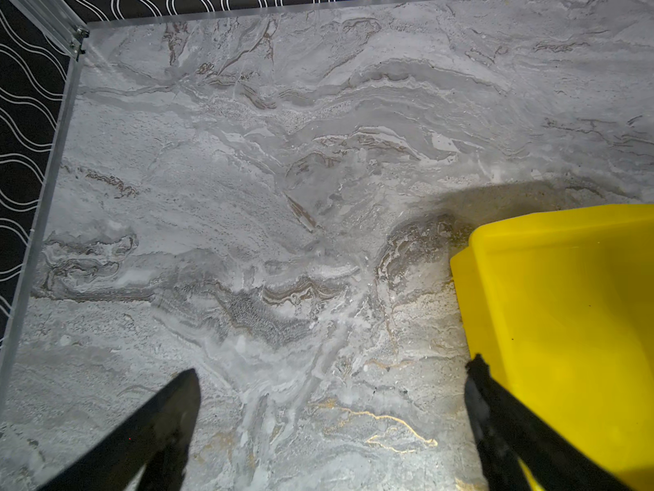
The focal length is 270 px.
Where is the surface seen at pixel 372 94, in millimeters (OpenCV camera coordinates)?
(59, -182, 346)

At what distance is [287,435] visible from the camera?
263 mm

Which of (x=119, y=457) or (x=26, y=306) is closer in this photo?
(x=119, y=457)

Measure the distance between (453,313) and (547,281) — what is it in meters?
0.100

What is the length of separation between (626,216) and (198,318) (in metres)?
0.400

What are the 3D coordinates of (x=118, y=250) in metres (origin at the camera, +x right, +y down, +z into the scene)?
(-0.239, 0.005, 0.326)

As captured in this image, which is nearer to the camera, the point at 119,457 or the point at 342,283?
the point at 119,457

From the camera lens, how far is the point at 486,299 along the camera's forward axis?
0.206 m

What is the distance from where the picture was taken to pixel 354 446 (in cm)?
25.6

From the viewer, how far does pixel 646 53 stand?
1.066 feet

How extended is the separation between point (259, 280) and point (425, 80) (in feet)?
1.025

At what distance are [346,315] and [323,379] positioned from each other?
6.1cm

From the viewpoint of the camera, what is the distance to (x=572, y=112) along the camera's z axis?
31.7 centimetres

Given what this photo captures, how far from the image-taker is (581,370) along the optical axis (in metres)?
0.252

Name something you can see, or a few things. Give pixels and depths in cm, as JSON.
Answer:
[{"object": "bin", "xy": [584, 220], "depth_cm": 21.7}]

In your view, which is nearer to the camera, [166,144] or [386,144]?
[386,144]

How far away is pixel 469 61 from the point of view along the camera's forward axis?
0.348 metres

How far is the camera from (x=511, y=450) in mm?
78
